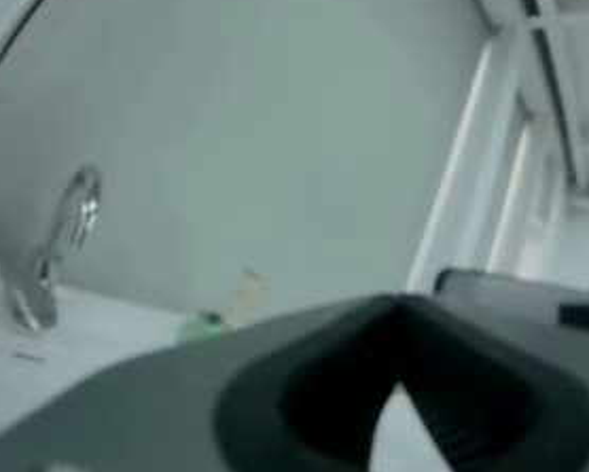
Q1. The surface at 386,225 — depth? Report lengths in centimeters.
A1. 119.7

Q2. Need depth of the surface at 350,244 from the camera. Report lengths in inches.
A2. 43.5

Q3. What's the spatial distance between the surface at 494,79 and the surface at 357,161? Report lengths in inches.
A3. 41.0

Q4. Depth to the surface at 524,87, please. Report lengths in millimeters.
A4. 1727

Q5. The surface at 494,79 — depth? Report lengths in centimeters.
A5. 130.1

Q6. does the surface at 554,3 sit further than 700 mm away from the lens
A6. yes

